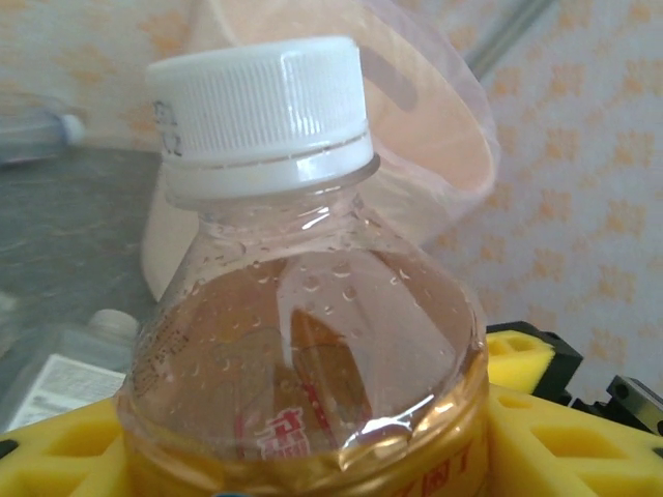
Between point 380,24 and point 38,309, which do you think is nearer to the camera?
point 38,309

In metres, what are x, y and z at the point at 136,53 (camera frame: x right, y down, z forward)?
(-0.214, -0.220, 0.453)

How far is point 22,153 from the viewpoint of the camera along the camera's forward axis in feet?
1.421

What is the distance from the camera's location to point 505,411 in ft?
0.244

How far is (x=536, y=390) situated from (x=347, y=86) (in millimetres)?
157

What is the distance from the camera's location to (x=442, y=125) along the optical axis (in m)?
0.414

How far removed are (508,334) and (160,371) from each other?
6.14 inches

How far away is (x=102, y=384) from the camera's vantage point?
1.051 ft

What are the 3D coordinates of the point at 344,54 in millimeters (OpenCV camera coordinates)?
(3, -38, 78)

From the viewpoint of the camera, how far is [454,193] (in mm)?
269

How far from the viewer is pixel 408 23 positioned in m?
0.419

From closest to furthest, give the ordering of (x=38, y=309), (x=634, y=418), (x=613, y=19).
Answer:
(x=634, y=418), (x=38, y=309), (x=613, y=19)

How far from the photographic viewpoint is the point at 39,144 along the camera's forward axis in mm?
443

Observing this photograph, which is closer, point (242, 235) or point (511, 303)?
point (242, 235)

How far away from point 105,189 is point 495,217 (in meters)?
0.597

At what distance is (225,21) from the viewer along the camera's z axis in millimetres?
237

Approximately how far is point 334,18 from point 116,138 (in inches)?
12.53
